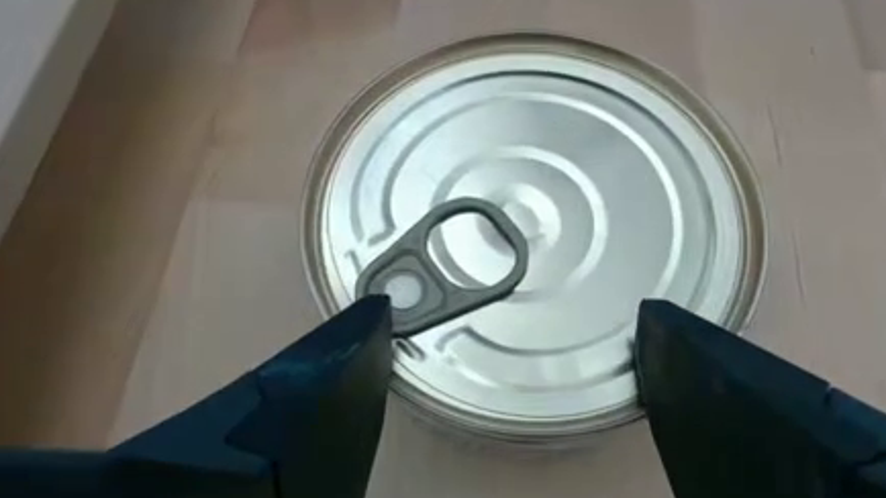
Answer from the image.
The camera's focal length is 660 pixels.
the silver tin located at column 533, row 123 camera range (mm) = 135
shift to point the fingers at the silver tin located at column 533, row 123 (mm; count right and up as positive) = 6, 27
